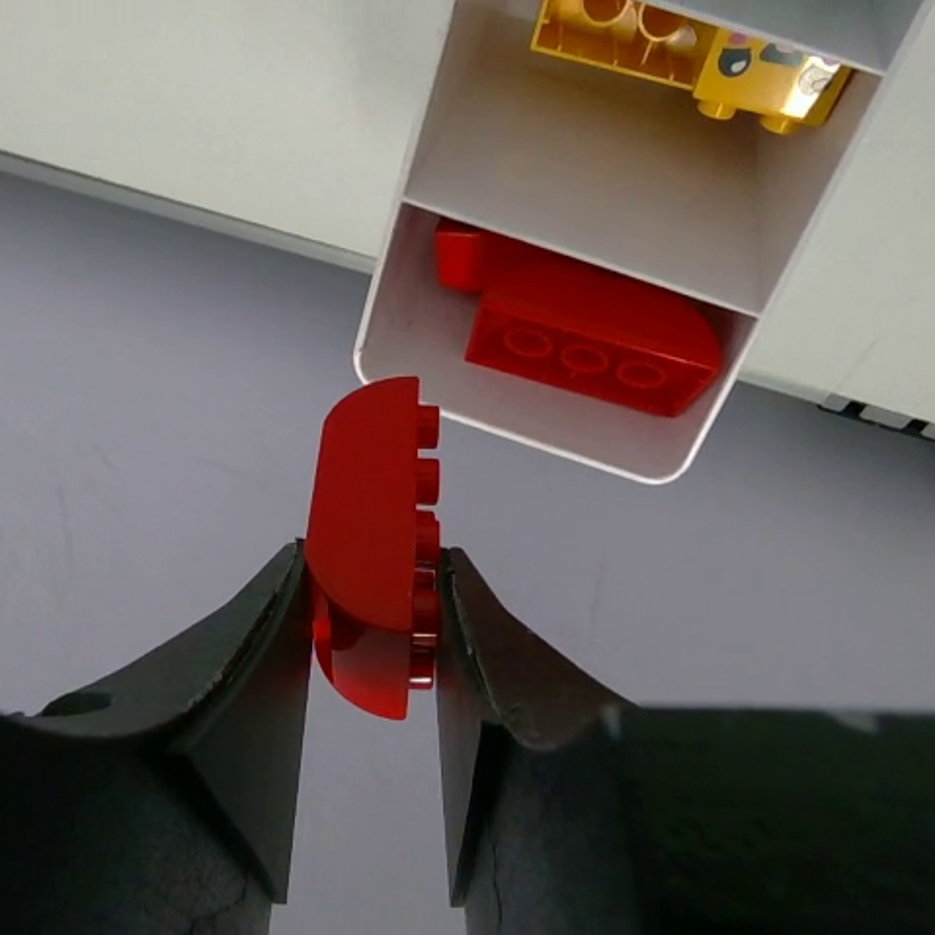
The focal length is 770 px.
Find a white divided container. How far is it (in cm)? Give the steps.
Location: (594, 164)
Edges: (423, 121), (797, 245)
Apparent size = √((797 - 423)² + (245 - 121)²) = 394 px
True size ≈ 9.6 cm
Distance from the camera = focal length × true size / apparent size = 770 × 9.6 / 394 = 18.8 cm
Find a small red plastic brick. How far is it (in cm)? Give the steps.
Location: (569, 325)
Edges: (481, 299), (721, 368)
Apparent size = √((721 - 481)² + (368 - 299)²) = 250 px
True size ≈ 6.3 cm
Distance from the camera = focal length × true size / apparent size = 770 × 6.3 / 250 = 19.4 cm
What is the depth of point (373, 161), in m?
0.313
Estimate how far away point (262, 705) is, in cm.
9.0
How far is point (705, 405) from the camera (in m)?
0.203
